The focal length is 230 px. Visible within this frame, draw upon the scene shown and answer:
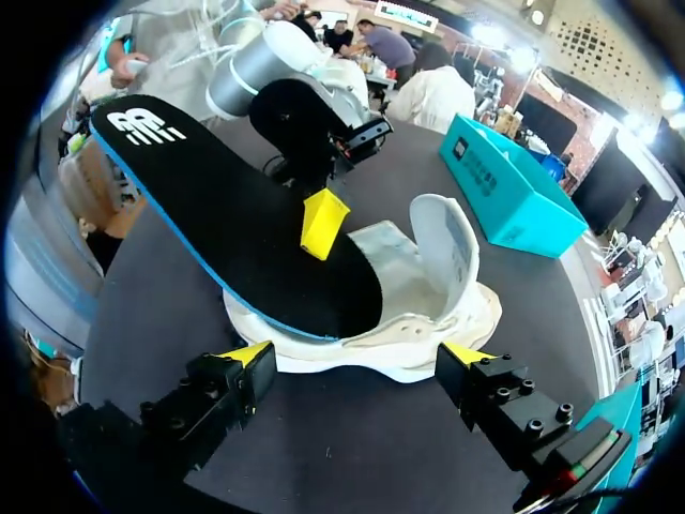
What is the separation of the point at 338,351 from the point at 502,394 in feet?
0.33

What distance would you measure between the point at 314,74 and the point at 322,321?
0.29m

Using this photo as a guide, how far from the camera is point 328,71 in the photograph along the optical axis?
208 millimetres

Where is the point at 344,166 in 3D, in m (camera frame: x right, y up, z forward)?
(-0.011, 0.077, 0.168)

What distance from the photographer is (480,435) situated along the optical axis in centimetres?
18.0

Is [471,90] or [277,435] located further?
[471,90]

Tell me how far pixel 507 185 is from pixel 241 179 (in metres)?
0.41

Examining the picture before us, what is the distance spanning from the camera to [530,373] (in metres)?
0.24

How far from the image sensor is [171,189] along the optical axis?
71mm

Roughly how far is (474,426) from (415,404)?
0.531 ft

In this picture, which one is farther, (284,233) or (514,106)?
(514,106)

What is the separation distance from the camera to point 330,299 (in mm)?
137

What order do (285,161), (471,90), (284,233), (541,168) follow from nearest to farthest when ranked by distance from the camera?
(284,233)
(285,161)
(541,168)
(471,90)

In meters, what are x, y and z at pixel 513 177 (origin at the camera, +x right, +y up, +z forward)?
(0.278, 0.154, 0.312)

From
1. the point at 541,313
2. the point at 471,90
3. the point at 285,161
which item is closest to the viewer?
the point at 285,161

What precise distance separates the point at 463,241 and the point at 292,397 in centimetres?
19.4

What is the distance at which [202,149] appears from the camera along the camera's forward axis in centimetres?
9.0

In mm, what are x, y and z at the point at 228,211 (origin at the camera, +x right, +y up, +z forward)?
(-63, 25, 95)

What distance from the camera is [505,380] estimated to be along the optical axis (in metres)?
0.06

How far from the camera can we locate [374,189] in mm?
387

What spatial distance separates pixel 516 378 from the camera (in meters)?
0.06

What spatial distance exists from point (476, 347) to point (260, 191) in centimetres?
23.8

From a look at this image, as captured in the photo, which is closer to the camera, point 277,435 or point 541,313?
point 277,435
